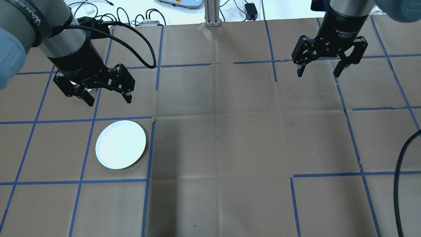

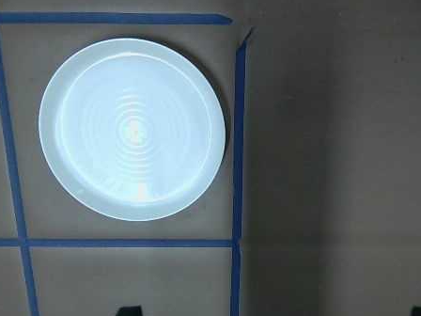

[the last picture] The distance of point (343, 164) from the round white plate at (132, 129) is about 21.9 cm.
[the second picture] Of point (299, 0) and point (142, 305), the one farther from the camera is point (142, 305).
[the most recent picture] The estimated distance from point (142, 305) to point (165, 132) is 20.9 cm.
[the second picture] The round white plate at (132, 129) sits 44.4 cm from the camera.
